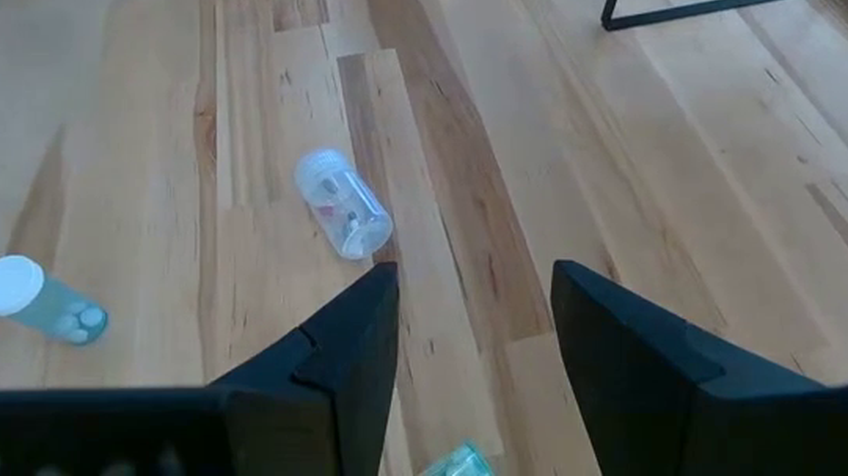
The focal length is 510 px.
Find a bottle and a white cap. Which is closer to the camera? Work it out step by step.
Bottle: pixel (354, 219), depth: about 28.2 cm
White cap: pixel (8, 281), depth: about 22.1 cm
Comparison: 22.1 < 28.2
Closer: white cap
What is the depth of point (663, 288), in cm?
27.7
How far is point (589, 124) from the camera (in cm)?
33.8
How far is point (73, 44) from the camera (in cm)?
38.8
